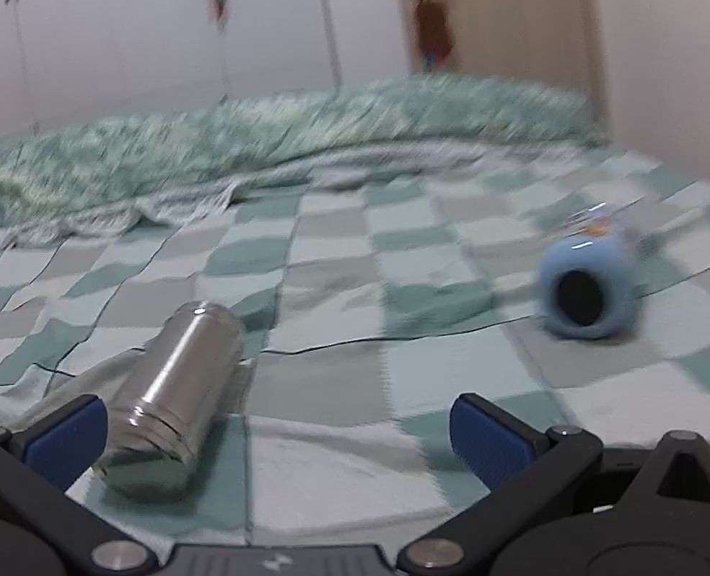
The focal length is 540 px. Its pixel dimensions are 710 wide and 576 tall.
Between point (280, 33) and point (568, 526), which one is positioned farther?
point (280, 33)

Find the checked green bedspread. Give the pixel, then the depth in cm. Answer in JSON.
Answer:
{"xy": [340, 304], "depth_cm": 47.5}

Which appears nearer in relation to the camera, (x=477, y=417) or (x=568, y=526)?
(x=568, y=526)

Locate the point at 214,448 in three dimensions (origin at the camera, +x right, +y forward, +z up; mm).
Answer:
(-83, 310, -99)

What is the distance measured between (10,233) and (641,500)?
1003 mm

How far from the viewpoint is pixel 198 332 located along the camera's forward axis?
0.351 metres

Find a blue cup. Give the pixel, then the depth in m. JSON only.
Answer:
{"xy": [589, 282], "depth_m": 0.362}

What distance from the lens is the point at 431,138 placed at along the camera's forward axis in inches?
37.26

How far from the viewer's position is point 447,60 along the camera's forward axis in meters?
2.041

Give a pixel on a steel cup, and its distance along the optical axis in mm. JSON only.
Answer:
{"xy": [174, 391], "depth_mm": 292}

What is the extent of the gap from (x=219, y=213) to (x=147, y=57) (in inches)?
56.90

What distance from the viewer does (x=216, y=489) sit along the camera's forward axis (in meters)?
0.276

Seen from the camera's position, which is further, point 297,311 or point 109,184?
point 109,184

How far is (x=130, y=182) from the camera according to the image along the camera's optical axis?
962 mm

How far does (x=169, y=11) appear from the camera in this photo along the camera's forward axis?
6.017ft

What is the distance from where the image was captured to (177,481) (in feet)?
0.906

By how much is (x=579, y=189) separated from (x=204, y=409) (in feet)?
2.005

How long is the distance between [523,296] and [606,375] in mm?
135

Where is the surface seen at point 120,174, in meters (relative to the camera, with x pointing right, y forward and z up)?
(-0.462, 0.984, 0.227)

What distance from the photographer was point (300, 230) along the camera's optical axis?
2.319 feet
